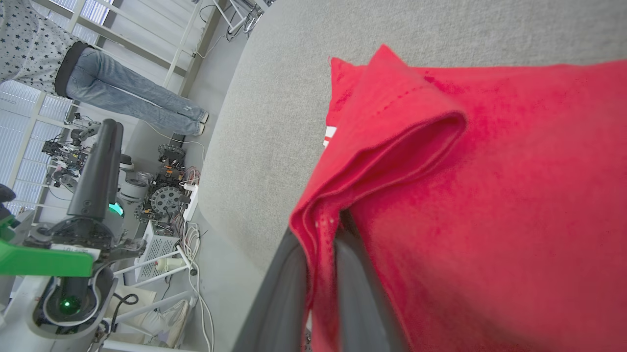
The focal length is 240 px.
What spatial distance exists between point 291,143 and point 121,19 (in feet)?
10.541

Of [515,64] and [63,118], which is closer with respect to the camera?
[515,64]

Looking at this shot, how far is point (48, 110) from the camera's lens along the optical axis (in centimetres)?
197.1

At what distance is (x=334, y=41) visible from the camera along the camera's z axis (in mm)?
274

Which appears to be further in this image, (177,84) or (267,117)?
(177,84)

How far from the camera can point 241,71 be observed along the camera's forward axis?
1.678 feet

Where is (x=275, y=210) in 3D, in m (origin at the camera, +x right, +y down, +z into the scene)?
(-0.046, 0.044, 0.289)

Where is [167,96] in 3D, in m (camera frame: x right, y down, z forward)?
(-1.199, -0.649, 1.956)

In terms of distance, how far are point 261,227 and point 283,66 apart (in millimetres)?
234

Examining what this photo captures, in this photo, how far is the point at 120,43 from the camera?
240.4 centimetres

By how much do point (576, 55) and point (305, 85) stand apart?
23.4cm

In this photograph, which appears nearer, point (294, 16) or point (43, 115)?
point (294, 16)

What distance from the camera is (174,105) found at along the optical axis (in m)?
2.005

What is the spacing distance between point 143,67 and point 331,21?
3.130 metres

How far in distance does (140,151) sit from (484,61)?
8.357 ft

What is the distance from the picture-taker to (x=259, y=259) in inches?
11.59

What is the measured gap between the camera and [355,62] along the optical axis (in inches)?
9.34

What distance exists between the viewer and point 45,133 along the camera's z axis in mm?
1990

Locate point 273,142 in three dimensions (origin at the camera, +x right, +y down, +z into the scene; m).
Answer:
(-0.052, -0.043, 0.317)

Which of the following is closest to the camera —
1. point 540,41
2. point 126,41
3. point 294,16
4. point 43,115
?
point 540,41

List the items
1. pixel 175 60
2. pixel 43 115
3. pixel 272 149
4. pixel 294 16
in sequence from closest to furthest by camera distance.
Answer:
pixel 272 149 → pixel 294 16 → pixel 43 115 → pixel 175 60

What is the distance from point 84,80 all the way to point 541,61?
227.5cm

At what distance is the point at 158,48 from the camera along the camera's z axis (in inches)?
102.68
